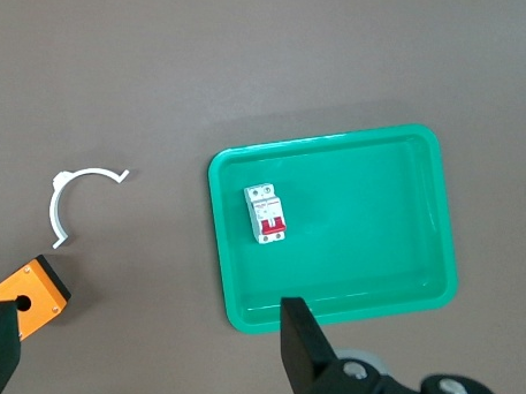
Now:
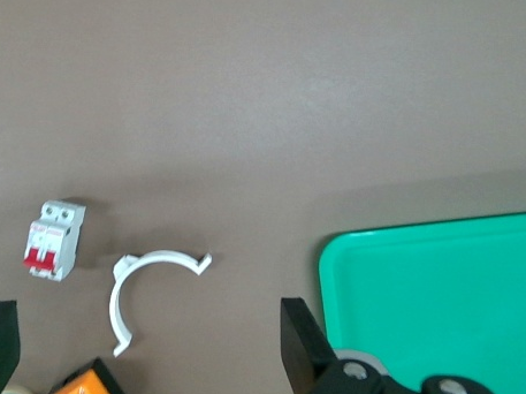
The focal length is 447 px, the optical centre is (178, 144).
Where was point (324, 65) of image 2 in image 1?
[213, 26]
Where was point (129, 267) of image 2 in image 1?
[65, 179]
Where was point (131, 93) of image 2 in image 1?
[68, 47]
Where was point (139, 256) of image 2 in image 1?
[74, 171]
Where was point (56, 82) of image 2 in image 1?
[8, 37]
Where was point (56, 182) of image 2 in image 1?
[8, 116]
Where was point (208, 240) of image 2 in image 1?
[127, 159]
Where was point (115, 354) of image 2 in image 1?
[54, 247]
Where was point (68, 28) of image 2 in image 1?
out of view
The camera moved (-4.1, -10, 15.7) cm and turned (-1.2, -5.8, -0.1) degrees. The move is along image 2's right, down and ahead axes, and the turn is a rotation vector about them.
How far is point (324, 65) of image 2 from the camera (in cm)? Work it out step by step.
Same point in image 1: (213, 26)
Lens distortion: small
Corrected for the turn = (213, 26) rotated by (1.2, 5.8, 0.1) degrees = (260, 14)
Disparity in x = 260 - 324 = -64 px
Pixels from centre = 260 - 178 = 82 px
Depth = (focal length * move right - pixels from centre * move ahead) / disparity = (447 * (-4.1) - 82 * 15.7) / (-64) = (-1832.7 - 1287.4) / (-64) = -3120.1 / (-64) = 48.8 cm
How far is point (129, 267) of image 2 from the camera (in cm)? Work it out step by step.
Same point in image 1: (65, 179)
Lens distortion: small
Corrected for the turn = (65, 179) rotated by (1.2, 5.8, 0.1) degrees = (112, 169)
Disparity in y = 169 - 267 = -98 px
Pixels from centre = 169 - 144 = 25 px
Depth = (focal length * move down - pixels from centre * move ahead) / disparity = (447 * (-10) - 25 * 15.7) / (-98) = (-4470 - 392.5) / (-98) = -4862.5 / (-98) = 49.6 cm
